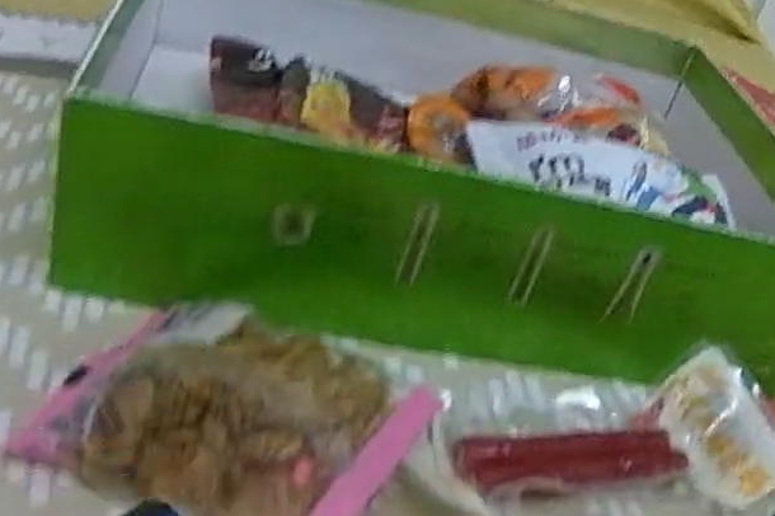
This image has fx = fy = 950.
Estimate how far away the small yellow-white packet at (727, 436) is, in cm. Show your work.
True size ≈ 3.0 cm
Edges: (688, 462), (764, 412)
Size in pixels = sqrt((764 - 688)^2 + (462 - 412)^2) = 91 px
Distance = focal length * true size / size in pixels = 950 * 3.0 / 91 = 31.3 cm
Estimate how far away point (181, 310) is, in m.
0.267
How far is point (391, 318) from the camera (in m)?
0.300
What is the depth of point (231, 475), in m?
0.221
